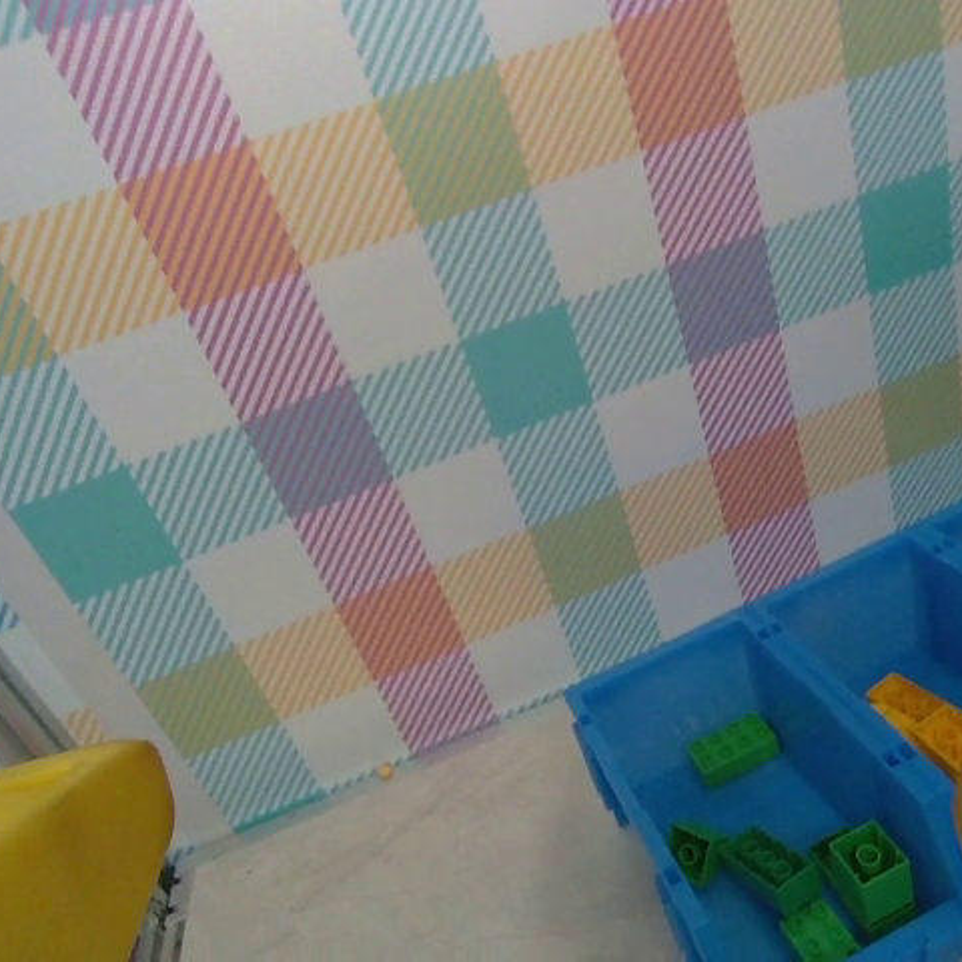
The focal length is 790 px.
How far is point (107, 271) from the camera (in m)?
0.517
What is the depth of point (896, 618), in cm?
61.8
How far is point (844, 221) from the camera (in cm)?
65.0
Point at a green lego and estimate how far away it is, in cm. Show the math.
Location: (736, 752)
Opposite edges: (695, 768), (774, 729)
Span in the image = √((774 - 695)² + (768 - 729)²) = 88 px
Actual span ≈ 6.7 cm
Distance from the camera = focal length × actual span / span in the image = 790 × 6.7 / 88 = 60.1 cm
